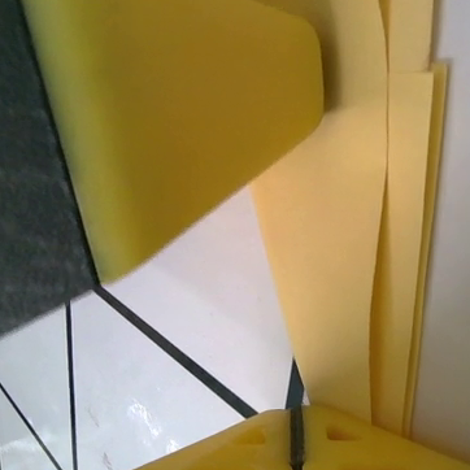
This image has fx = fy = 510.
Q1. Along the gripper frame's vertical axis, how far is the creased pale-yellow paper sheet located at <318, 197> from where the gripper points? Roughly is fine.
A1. It's 4 cm up in the gripper's frame.

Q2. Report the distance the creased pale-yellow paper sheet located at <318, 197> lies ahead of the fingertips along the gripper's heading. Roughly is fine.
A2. Around 1 cm to go.

